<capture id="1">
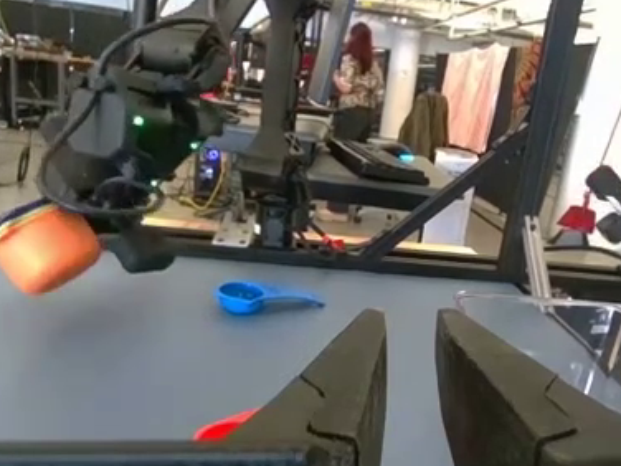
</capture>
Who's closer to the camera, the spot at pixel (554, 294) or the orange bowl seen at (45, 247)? It looks like the orange bowl seen at (45, 247) is nearer.
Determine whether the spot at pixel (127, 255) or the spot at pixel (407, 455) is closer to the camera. The spot at pixel (407, 455) is closer to the camera.
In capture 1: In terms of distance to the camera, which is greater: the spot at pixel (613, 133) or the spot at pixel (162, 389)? The spot at pixel (613, 133) is more distant.
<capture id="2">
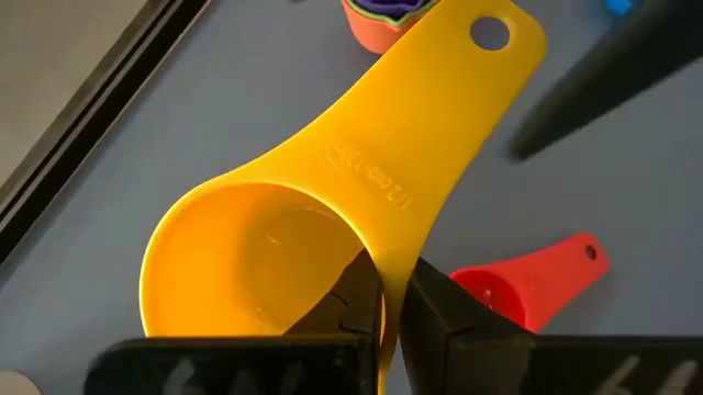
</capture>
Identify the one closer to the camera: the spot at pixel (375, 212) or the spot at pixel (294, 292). That would be the spot at pixel (375, 212).
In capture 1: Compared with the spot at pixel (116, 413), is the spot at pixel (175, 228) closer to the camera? nope
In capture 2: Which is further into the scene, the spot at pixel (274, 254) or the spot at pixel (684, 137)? That's the spot at pixel (684, 137).
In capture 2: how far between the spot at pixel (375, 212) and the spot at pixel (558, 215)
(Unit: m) About 0.218 m apart.
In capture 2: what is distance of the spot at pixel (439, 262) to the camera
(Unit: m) Roughly 0.257 m.
